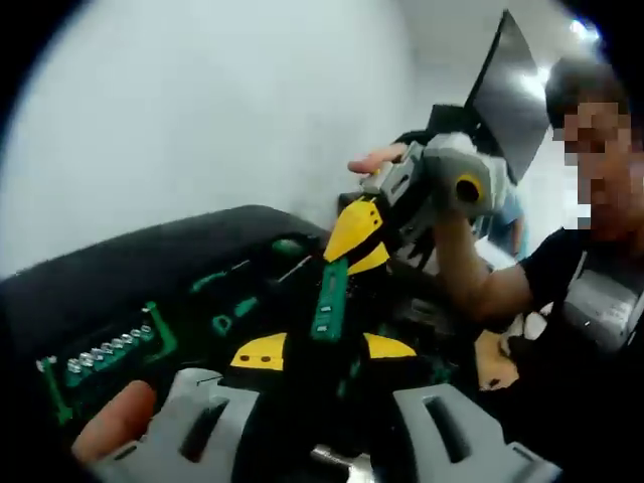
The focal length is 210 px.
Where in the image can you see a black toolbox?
[122, 272]

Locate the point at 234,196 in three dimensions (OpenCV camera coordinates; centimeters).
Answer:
(-26.4, -13.1, 56.7)

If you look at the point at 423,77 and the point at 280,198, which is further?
the point at 423,77

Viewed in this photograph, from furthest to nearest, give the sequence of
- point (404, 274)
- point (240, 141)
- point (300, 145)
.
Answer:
point (300, 145)
point (240, 141)
point (404, 274)

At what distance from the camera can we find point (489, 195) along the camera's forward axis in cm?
13.7

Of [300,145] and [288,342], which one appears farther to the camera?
[300,145]

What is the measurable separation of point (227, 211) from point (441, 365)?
56.3cm

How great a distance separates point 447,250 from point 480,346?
171.2 cm

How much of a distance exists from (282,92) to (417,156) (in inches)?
22.30

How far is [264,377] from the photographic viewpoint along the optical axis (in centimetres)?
6.4

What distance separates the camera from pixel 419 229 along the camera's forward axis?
0.660 feet

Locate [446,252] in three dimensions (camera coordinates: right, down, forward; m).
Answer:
(0.189, 0.016, 0.300)

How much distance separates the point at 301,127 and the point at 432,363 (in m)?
0.76

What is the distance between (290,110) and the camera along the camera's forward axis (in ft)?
1.96

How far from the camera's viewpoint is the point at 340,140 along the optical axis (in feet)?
3.08

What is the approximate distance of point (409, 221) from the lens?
0.624ft

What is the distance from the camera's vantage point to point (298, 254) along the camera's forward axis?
363 millimetres

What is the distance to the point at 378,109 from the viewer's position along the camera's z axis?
3.576 feet
